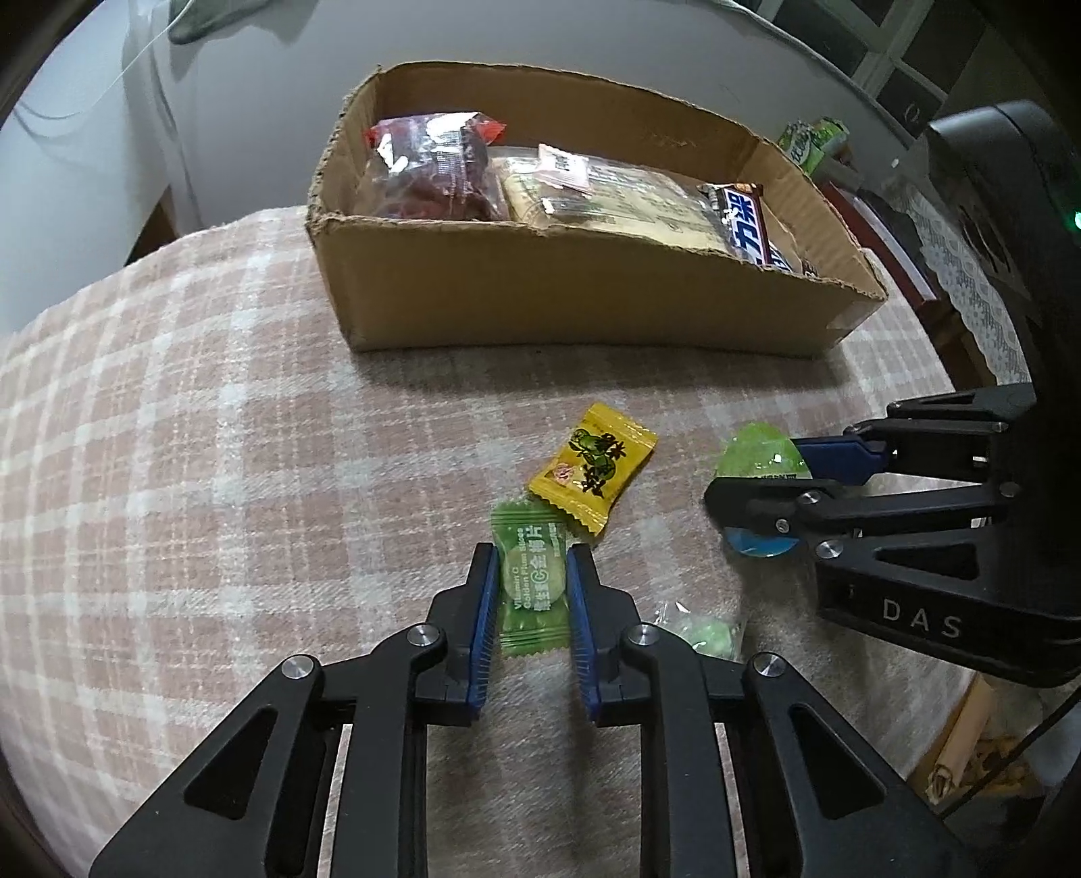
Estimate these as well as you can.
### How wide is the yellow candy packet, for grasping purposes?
0.024 meters

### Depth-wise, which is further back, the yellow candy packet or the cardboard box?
the yellow candy packet

